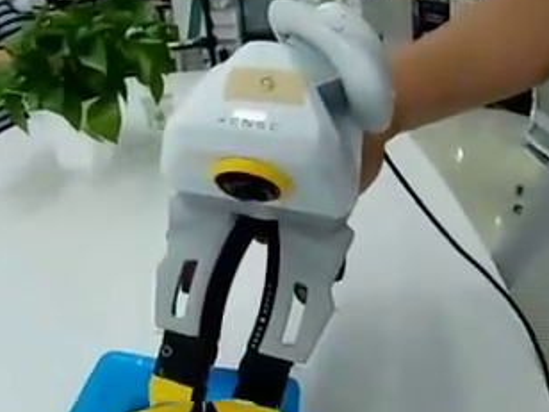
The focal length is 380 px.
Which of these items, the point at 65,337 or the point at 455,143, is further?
the point at 455,143

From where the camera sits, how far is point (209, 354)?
16.0 centimetres

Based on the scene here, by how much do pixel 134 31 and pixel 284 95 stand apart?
21.66 inches

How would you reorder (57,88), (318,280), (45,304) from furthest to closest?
(57,88) > (45,304) > (318,280)

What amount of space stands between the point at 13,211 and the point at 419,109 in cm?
56.1

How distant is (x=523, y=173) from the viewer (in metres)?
2.73

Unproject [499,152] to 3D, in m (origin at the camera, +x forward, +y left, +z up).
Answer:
(3.151, -2.202, 0.535)

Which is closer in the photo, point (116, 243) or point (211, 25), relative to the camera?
point (116, 243)

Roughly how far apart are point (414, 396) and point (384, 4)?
6.61 metres

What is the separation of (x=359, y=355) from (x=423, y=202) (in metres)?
0.29

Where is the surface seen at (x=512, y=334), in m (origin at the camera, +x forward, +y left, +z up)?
(0.279, -0.223, -0.108)

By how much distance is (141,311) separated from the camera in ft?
1.02

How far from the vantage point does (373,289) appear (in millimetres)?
341

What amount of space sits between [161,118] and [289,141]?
0.70m

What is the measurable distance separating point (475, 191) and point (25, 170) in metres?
2.62

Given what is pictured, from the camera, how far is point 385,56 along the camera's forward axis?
0.12 m

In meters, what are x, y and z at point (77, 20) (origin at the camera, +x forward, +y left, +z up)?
(0.509, 0.309, 0.318)

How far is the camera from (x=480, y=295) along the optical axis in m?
0.33

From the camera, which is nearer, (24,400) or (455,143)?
(24,400)

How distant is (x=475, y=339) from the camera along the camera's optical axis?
0.28 metres

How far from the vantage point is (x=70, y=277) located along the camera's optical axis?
0.35 metres

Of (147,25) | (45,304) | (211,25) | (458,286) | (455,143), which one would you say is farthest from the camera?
(455,143)

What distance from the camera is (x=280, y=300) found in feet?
0.52
